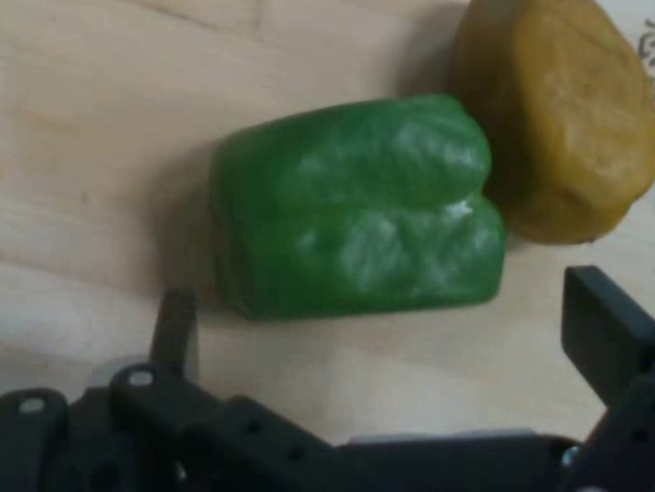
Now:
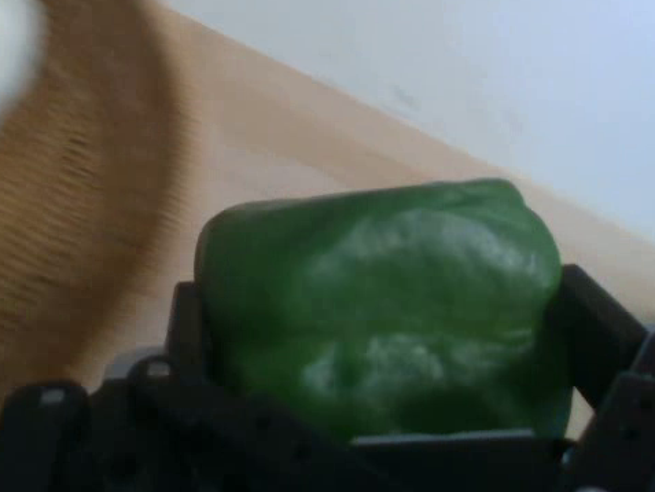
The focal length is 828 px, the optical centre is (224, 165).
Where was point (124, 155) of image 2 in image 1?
out of view
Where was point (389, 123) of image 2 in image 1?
out of view
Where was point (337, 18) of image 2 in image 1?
out of view
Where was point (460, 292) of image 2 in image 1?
moved
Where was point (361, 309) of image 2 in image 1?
moved
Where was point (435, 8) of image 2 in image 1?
out of view
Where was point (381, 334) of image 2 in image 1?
moved
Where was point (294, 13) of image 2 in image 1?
out of view
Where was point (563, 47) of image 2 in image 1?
out of view
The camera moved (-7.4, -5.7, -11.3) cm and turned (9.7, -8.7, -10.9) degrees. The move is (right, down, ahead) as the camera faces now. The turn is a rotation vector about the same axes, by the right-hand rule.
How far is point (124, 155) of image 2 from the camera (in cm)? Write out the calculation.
Same point in image 1: out of view, so can't triangulate
Depth by eye ~ 33.2 cm
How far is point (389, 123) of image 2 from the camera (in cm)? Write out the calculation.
Same point in image 1: out of view, so can't triangulate
Depth by eye ~ 41.9 cm
